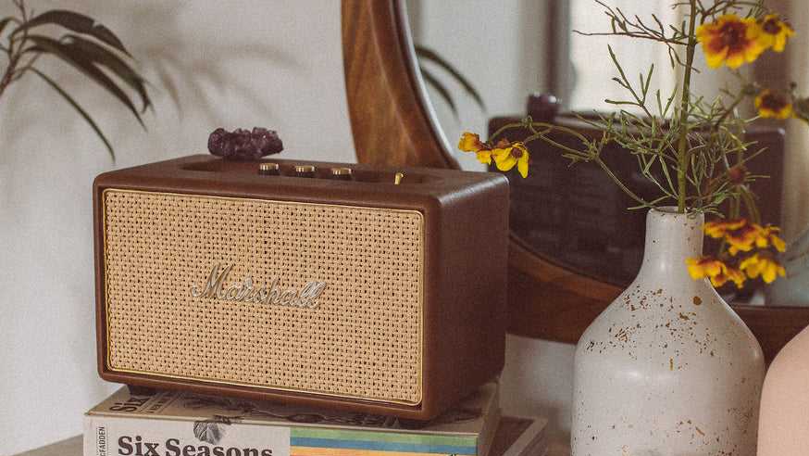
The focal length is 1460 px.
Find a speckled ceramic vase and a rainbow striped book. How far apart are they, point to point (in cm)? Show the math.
Speckled ceramic vase: pixel (669, 390), depth ≈ 94.4 cm
Rainbow striped book: pixel (290, 440), depth ≈ 99.7 cm
Offset across the image ≈ 25.4 cm
Depth offset = 99.7 - 94.4 = 5.3 cm
Distance = √(offset across the image² + depth offset²) = √(25.4² + 5.3²) = 25.9 cm
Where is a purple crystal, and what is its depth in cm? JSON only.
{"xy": [243, 144], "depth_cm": 111.5}
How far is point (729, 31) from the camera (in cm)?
86.8
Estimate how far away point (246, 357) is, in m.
1.012
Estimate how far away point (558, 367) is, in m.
1.204
